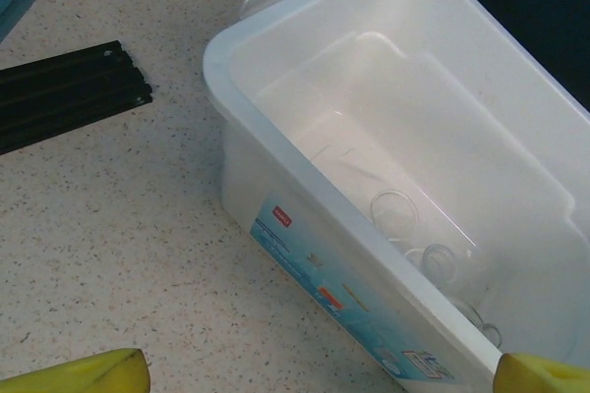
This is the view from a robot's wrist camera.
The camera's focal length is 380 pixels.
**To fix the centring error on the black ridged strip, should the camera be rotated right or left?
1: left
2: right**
1

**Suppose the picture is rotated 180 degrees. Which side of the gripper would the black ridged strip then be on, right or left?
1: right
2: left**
1

